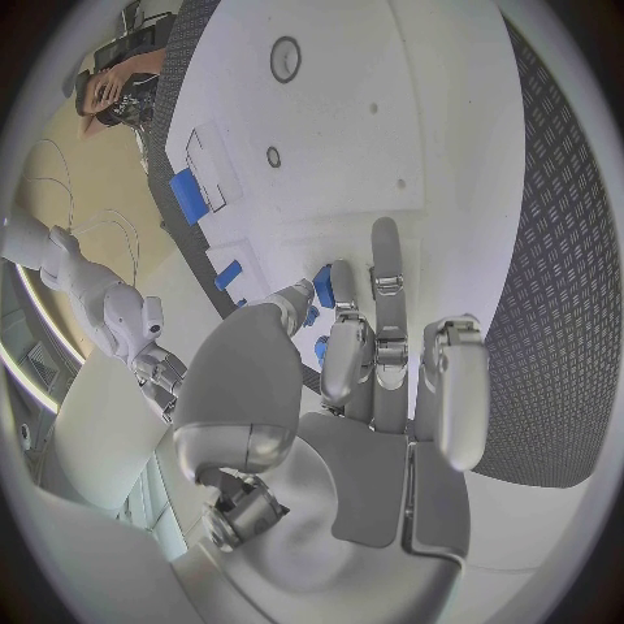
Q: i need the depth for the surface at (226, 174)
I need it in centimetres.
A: 12.9 centimeters
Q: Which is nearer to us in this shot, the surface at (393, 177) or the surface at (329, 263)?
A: The surface at (393, 177)
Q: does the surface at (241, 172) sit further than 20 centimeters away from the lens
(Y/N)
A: N
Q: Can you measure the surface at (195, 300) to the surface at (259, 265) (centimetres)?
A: 150.1 centimeters
